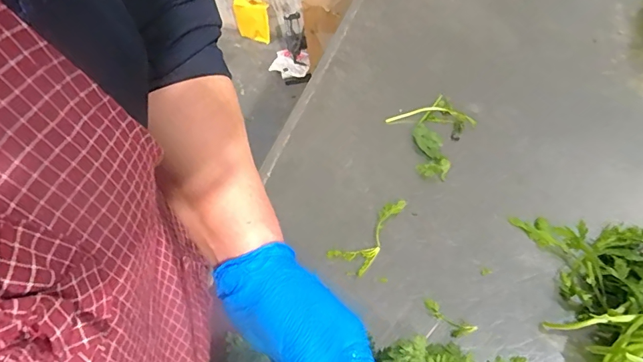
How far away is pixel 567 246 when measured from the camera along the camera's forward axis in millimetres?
495

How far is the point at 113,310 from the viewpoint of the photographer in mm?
192

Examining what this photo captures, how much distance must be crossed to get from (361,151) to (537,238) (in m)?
0.244

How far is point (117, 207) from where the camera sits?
0.189 metres

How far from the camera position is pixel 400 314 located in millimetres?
473

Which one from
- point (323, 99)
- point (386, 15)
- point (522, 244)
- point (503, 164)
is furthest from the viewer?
point (386, 15)

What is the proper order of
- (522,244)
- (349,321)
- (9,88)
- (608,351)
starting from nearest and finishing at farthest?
(9,88)
(349,321)
(608,351)
(522,244)

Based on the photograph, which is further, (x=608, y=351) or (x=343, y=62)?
(x=343, y=62)

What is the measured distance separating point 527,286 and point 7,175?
48.4 cm

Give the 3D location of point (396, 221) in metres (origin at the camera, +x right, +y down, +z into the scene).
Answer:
(0.092, 0.050, 0.544)

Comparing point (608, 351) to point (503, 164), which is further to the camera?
point (503, 164)

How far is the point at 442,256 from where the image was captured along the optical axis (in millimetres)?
511

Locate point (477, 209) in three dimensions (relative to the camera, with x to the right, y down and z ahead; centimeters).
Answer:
(19.3, 3.5, 54.9)

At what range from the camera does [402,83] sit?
0.709m

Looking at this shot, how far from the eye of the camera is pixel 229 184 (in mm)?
305

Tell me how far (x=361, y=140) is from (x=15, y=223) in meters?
0.511

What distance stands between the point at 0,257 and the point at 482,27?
2.536 feet

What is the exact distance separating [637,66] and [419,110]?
1.175ft

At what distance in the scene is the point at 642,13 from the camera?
2.392 ft

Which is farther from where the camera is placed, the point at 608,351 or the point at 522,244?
the point at 522,244

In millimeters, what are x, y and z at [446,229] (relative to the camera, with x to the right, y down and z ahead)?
(151, 58, 534)

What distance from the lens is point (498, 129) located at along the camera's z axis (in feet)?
2.084

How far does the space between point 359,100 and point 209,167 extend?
418 millimetres
